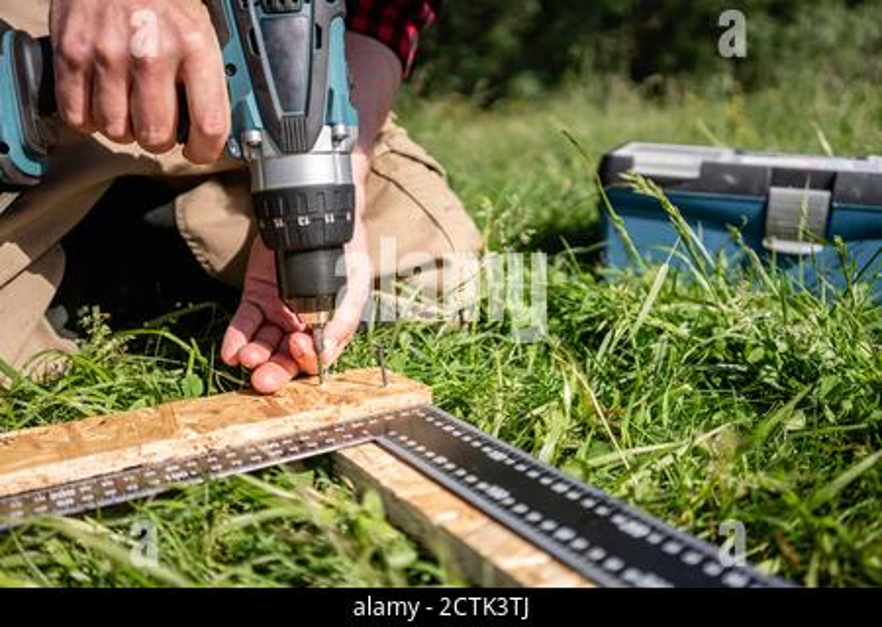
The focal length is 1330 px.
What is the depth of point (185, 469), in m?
0.724
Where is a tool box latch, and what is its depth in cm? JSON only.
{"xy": [796, 220], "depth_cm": 99.9}
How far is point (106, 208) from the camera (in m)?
1.006
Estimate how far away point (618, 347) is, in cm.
86.2
